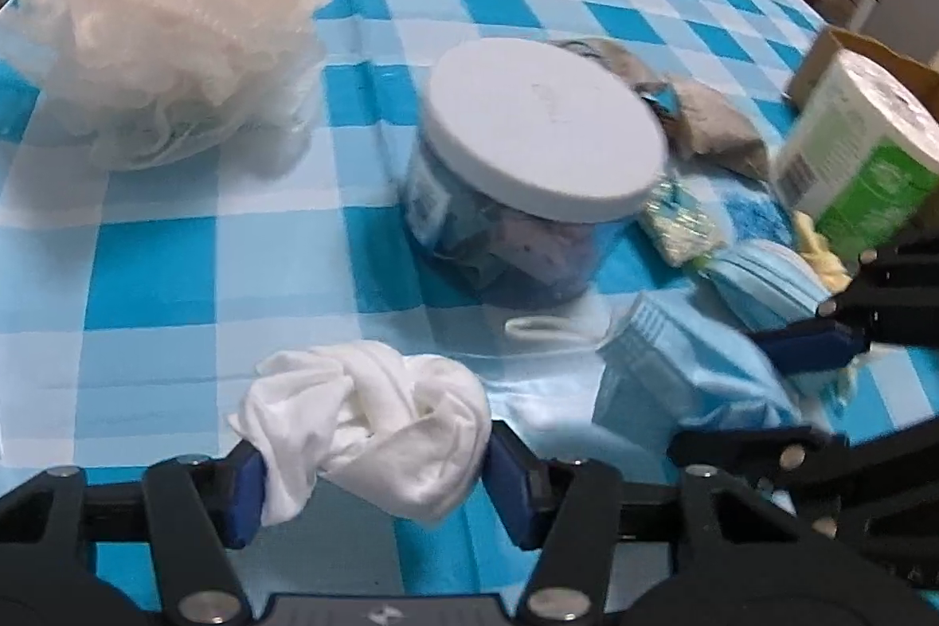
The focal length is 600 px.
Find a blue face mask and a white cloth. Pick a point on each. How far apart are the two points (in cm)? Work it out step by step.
Blue face mask: at (676, 369), depth: about 15.5 cm
White cloth: at (393, 426), depth: about 12.7 cm
Difference across the image: about 8.2 cm
Depth difference = 15.5 - 12.7 = 2.8 cm
Straight-line distance = sqrt(difference across the image^2 + depth difference^2) = sqrt(8.2^2 + 2.8^2) = 8.7 cm
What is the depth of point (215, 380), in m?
0.208
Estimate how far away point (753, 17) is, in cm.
48.8
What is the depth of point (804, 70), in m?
0.363
